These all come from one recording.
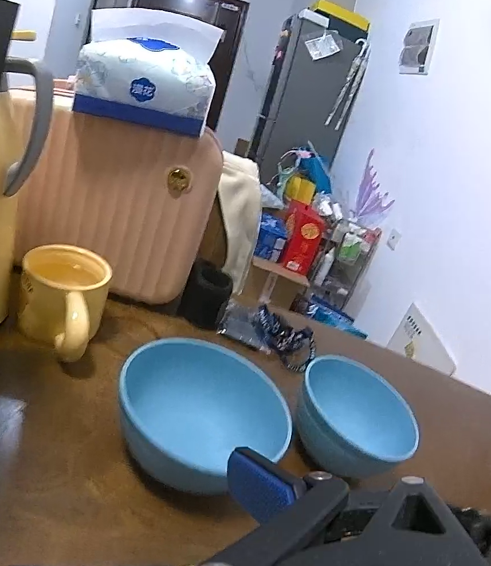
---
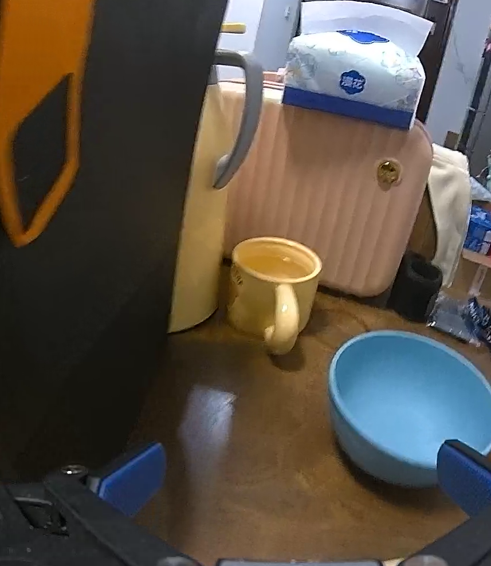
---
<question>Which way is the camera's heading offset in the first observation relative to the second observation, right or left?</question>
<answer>right</answer>
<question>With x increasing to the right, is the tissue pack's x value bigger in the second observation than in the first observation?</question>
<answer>yes</answer>
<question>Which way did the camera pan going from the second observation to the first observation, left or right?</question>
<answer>right</answer>
